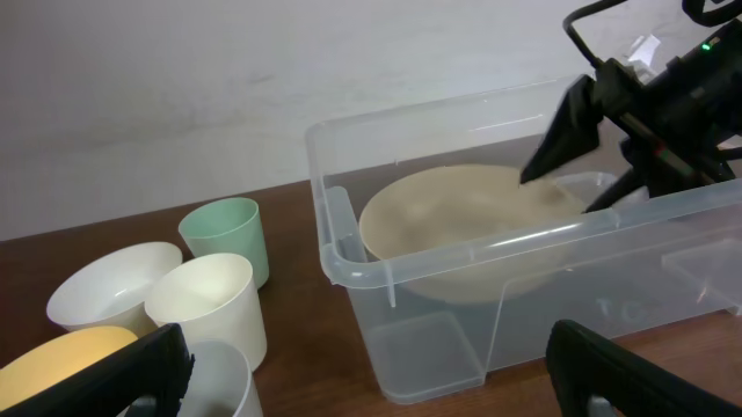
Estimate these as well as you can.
<question>Which way is the white round bowl located at (99, 297) from the fingertips, left or right, and how far?</question>
<answer>Left by 11.5 in</answer>
<question>How far forward of the tool tip is the container located at (640, 276), along the tool axis?</question>
<answer>About 5.3 in</answer>
<question>Check whether the container located at (640, 276) lies right of the TCP. Write 1 for yes and 0 for no.</question>
<answer>1</answer>
<question>Would a 5.2 in advance of the TCP along its approach vector fall short of the white round bowl located at (99, 297)? Write 1 for yes and 0 for no.</question>
<answer>1</answer>
